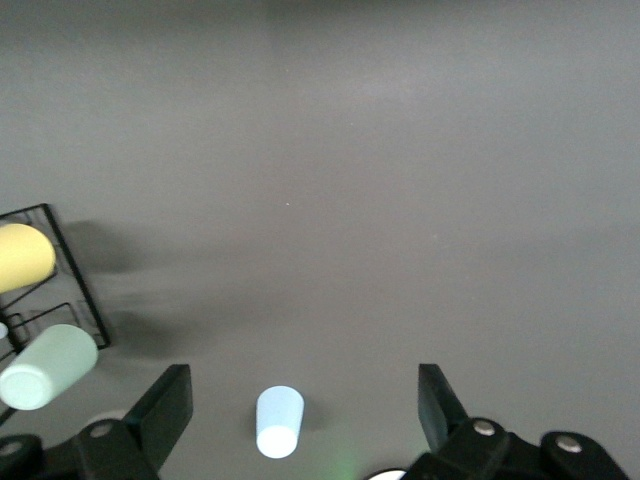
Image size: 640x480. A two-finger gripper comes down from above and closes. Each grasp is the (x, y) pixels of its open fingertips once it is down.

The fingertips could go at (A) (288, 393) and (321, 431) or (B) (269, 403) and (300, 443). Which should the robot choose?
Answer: B

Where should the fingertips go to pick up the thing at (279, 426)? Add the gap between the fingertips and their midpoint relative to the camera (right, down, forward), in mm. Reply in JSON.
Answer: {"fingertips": [[251, 425], [305, 427]], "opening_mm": 81, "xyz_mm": [-65, 273, 569]}

